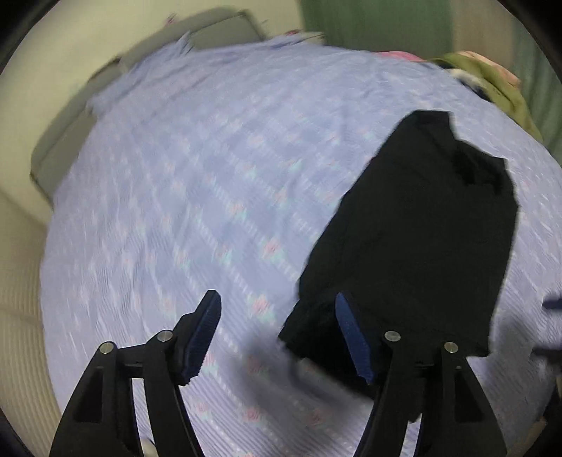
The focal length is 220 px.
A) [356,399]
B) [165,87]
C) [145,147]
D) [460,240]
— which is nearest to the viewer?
[356,399]

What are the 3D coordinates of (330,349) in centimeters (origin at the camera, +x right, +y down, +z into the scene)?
(4.8, 10.1, 17.7)

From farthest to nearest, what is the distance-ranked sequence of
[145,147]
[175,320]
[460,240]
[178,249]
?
[145,147], [178,249], [175,320], [460,240]

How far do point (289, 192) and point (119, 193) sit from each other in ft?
1.422

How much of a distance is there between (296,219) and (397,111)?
1.086 ft

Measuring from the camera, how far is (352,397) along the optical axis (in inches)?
6.57

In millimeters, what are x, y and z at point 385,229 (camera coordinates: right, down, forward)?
(115, -11, 214)

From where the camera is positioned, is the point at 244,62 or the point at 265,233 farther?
the point at 244,62

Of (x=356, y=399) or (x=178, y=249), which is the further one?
(x=178, y=249)

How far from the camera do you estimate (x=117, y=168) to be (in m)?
0.500

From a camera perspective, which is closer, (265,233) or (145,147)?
(265,233)

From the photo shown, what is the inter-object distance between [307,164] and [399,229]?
16.7cm

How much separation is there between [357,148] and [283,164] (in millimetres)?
122

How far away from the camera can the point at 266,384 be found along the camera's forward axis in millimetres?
192

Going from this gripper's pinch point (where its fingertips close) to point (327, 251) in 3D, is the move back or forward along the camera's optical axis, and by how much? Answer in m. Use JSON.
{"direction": "forward", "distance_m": 0.085}

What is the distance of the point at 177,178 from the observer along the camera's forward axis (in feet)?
1.198

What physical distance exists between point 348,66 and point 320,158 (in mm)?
461

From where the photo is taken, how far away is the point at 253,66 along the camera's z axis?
641 millimetres

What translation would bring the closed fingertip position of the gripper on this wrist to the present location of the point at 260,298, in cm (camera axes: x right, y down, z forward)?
(-1.9, 3.1, 10.2)

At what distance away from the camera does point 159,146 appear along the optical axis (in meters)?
0.457

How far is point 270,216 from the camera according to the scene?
279mm

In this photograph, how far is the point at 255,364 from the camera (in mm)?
204

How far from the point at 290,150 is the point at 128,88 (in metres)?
1.111

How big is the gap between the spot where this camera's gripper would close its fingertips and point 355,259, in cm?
10.4

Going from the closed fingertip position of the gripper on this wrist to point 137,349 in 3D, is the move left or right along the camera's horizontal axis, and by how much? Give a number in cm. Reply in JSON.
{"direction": "left", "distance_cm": 5.6}

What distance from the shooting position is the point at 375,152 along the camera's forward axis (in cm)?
29.6

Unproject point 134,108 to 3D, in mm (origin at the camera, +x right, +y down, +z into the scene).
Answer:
(-618, -563, 650)
